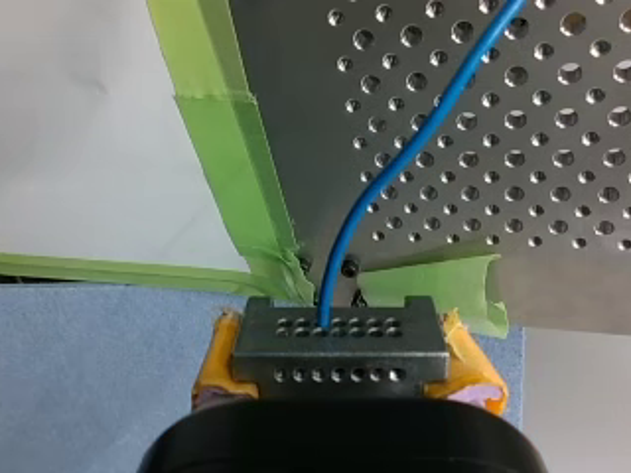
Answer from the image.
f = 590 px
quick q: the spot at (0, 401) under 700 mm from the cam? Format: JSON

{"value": true}

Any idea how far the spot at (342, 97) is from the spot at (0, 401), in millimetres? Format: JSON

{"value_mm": 446}

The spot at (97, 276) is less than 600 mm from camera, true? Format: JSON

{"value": true}

